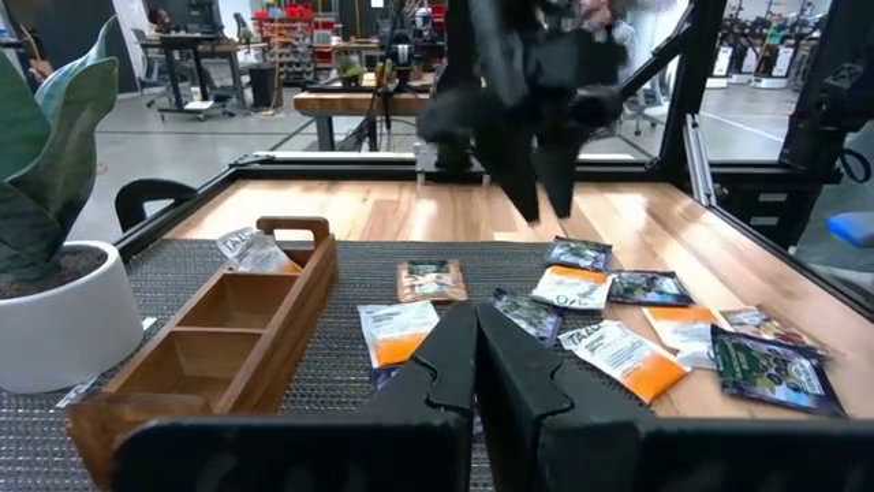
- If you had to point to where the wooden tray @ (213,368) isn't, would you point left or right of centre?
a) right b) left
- a
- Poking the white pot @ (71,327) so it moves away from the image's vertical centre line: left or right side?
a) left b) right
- b
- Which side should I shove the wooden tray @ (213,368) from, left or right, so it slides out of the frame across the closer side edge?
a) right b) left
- a
